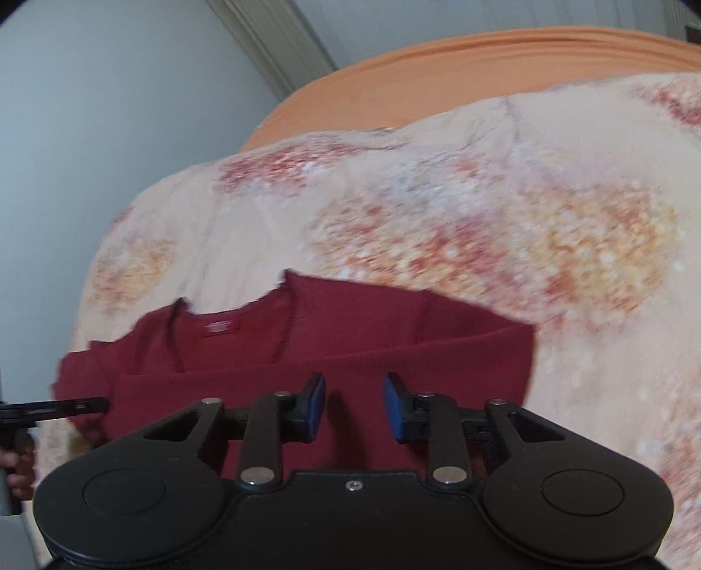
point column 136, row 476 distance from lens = 4.6 centimeters
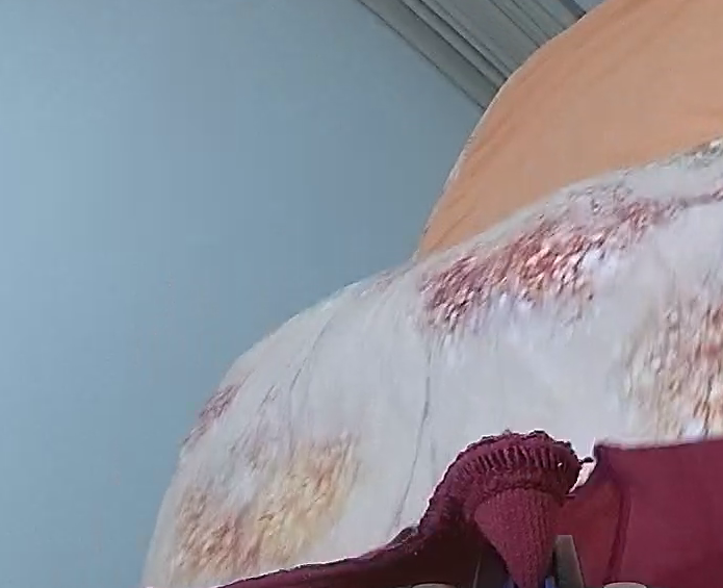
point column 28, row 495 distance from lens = 147.5 centimeters
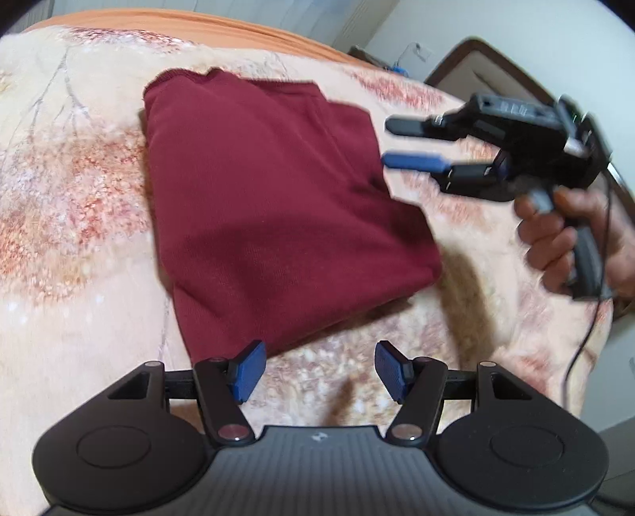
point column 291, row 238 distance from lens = 17.8 centimeters
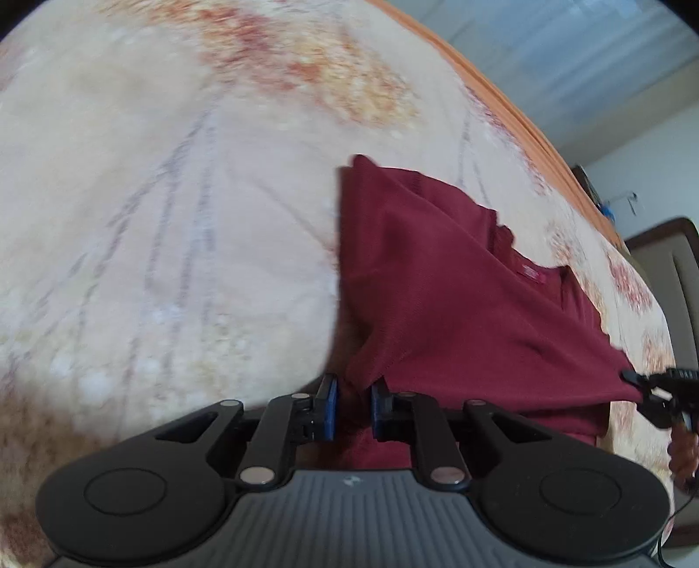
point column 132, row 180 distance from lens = 11.9 centimeters
